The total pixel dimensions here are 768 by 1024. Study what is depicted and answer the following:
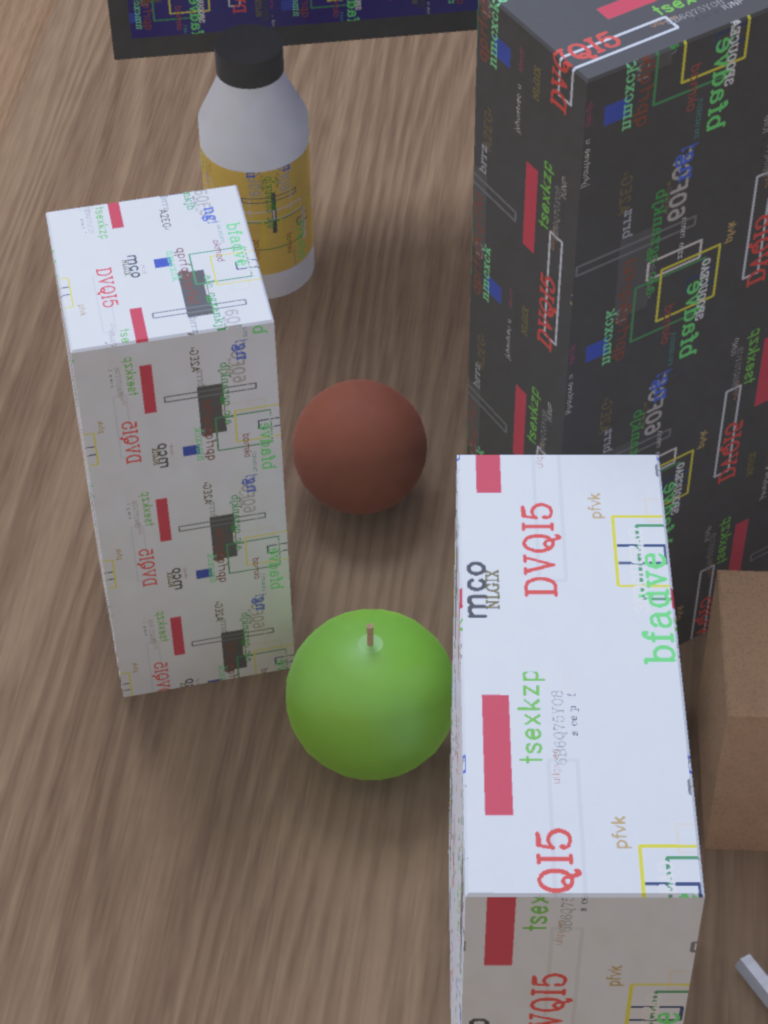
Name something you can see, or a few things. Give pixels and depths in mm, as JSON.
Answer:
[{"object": "box", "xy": [178, 434], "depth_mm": 787}]

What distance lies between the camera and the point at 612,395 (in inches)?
30.09

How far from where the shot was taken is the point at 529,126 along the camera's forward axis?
2.286 feet

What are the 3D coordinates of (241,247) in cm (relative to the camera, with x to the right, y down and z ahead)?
(-5.0, -9.3, 78.5)

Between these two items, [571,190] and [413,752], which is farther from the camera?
[413,752]

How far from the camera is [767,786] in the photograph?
80.4cm

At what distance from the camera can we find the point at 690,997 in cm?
79.2

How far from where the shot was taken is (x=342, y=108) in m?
1.146

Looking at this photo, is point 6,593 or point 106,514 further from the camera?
point 6,593

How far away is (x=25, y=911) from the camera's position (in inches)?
32.24

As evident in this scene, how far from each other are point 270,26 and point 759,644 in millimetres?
402

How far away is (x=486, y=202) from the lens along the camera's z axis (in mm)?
743

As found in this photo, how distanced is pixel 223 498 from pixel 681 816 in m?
0.279

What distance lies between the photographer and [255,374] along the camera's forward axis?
0.775 m

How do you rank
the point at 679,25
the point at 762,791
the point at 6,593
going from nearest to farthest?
the point at 679,25
the point at 762,791
the point at 6,593

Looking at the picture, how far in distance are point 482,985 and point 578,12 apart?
292 mm

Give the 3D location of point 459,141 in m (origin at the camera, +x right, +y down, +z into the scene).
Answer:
(0.038, -0.187, 1.127)

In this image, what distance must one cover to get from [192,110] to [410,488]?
1.014ft
